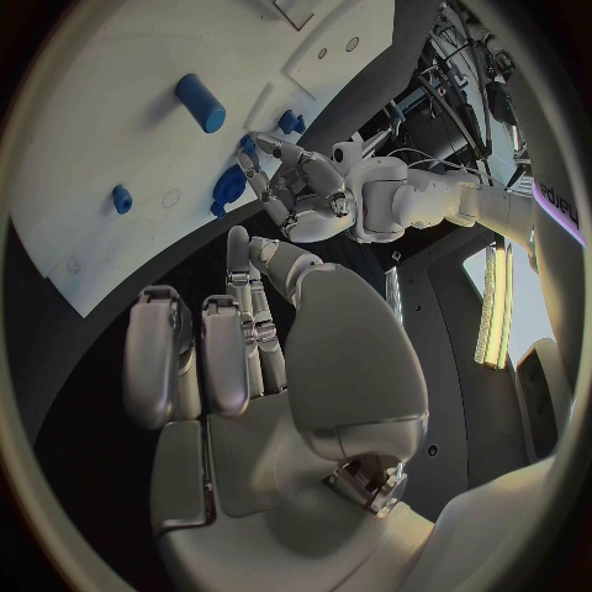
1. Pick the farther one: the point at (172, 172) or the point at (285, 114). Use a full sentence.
Comparing the point at (172, 172) with the point at (285, 114), the object at greater depth is the point at (285, 114).
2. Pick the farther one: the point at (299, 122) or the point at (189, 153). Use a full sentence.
Comparing the point at (299, 122) with the point at (189, 153), the object at greater depth is the point at (299, 122).
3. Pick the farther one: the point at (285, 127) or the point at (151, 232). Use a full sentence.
Comparing the point at (285, 127) with the point at (151, 232), the object at greater depth is the point at (285, 127).
